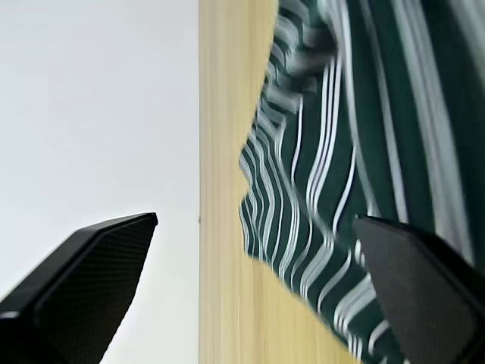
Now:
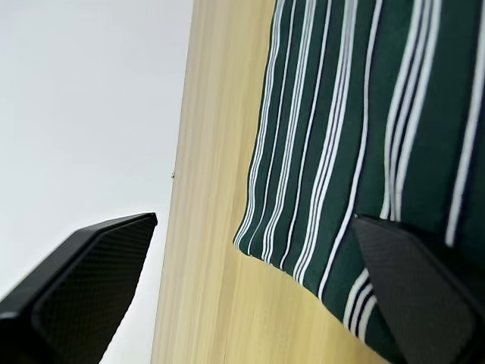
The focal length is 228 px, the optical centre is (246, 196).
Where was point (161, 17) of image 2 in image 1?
[185, 103]
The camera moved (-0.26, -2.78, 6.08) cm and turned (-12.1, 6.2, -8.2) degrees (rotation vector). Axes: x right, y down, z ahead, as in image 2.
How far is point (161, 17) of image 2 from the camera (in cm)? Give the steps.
In image 1: (185, 103)
Lens distortion: small
Corrected for the turn = (185, 103) rotated by (12.1, -6.2, 8.2) degrees = (168, 24)
Parallax in x = 168 - 161 = 7 px, too small to triangulate
Depth ~ 55.3 cm
